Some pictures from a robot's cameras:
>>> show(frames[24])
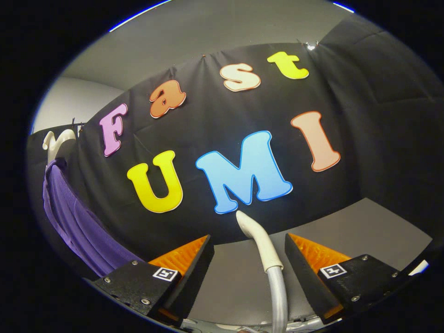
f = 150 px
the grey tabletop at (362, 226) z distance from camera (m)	0.214
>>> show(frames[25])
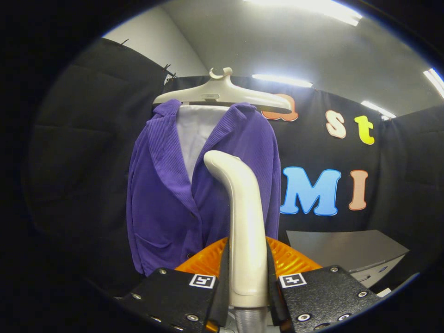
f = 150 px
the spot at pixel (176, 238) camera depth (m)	0.280
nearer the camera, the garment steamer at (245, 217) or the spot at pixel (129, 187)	garment steamer at (245, 217)
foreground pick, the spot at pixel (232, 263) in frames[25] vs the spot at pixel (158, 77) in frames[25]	spot at pixel (232, 263) in frames[25]
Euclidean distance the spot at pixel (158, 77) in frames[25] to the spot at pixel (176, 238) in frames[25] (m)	1.305
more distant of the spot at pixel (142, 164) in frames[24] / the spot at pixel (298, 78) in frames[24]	spot at pixel (142, 164) in frames[24]
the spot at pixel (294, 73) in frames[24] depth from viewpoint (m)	0.554
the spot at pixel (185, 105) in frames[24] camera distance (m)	0.685
